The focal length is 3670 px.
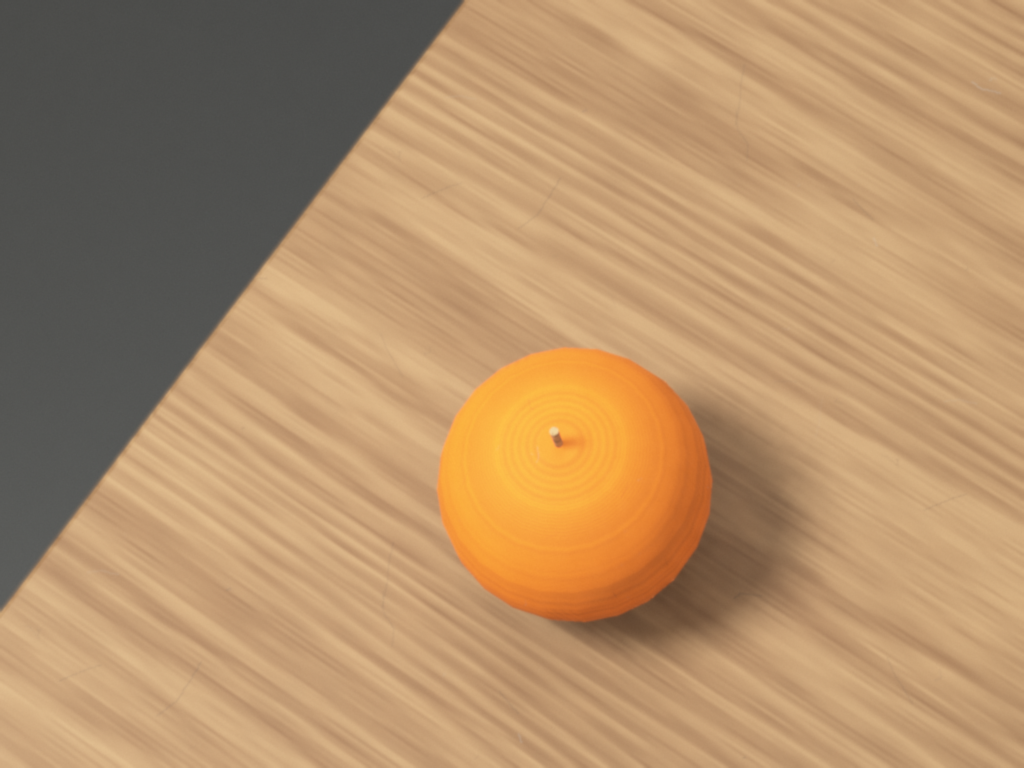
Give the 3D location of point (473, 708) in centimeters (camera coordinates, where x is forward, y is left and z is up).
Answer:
(105.9, 1.1, -9.4)

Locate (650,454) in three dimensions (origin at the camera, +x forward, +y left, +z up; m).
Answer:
(1.010, -0.038, -0.019)

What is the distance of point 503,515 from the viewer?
100.9 cm

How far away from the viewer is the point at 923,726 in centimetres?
103.9

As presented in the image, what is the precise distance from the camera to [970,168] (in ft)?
3.595

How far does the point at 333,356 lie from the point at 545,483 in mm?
122

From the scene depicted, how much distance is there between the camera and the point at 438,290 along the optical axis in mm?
1106

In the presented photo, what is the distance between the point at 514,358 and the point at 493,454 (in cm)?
8.7

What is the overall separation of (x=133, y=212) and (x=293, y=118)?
100 millimetres

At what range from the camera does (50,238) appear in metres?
1.970

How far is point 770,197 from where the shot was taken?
1101 mm

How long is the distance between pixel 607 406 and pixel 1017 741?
0.151 metres

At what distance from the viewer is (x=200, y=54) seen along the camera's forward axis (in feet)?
6.549

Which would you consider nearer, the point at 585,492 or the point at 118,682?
the point at 585,492

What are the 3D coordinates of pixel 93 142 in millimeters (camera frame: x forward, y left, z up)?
(1987, 226, 131)

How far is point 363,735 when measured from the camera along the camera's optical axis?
41.78 inches

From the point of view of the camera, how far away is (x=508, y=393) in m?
1.021

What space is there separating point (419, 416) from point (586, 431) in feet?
0.320

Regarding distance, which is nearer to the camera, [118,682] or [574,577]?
[574,577]

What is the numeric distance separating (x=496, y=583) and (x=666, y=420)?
0.066 meters
